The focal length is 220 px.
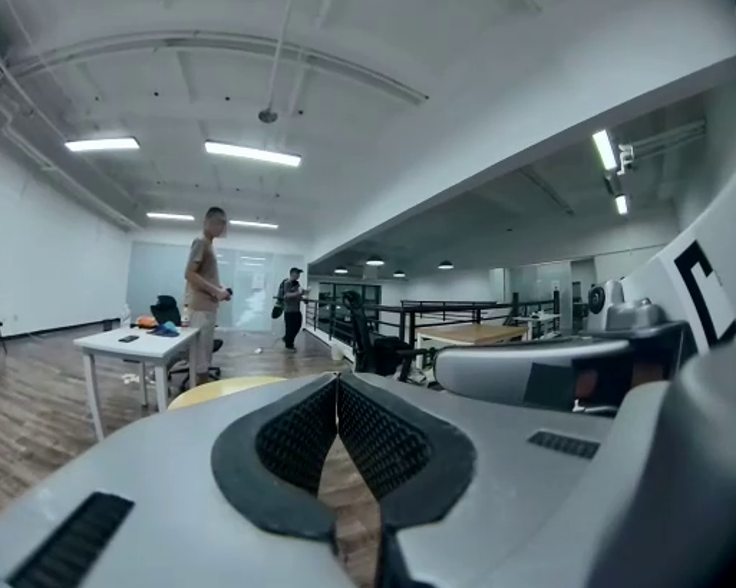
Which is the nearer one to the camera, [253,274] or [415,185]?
[415,185]

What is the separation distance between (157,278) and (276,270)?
3.550 m

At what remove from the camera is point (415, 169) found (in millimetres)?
2294

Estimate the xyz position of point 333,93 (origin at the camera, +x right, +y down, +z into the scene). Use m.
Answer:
(-0.364, -2.568, 2.085)

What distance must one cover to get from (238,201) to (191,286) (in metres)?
4.705

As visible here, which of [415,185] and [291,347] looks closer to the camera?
[415,185]

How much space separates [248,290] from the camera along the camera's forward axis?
18.955ft

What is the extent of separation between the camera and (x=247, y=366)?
116.38 inches

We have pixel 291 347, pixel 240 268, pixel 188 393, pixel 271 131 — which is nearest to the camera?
pixel 188 393

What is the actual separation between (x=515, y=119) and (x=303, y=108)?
2.633m

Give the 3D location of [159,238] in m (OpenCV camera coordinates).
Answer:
(-5.883, -1.435, 4.378)

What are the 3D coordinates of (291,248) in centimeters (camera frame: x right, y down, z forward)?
(-237.6, -140.4, 640.8)

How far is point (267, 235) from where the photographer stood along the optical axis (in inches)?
237.74

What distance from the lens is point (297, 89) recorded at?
1882mm

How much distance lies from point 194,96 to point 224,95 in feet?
1.500

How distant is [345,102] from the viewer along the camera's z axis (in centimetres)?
225.3

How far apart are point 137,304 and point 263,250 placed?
4.093 m

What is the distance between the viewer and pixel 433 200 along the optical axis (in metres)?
2.183

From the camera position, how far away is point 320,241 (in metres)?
5.609

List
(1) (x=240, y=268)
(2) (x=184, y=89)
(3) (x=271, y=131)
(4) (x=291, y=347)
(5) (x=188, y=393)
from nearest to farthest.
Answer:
(5) (x=188, y=393) < (2) (x=184, y=89) < (3) (x=271, y=131) < (4) (x=291, y=347) < (1) (x=240, y=268)

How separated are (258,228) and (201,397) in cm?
634.3

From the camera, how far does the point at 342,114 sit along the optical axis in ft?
8.107

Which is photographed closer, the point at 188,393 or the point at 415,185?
the point at 188,393
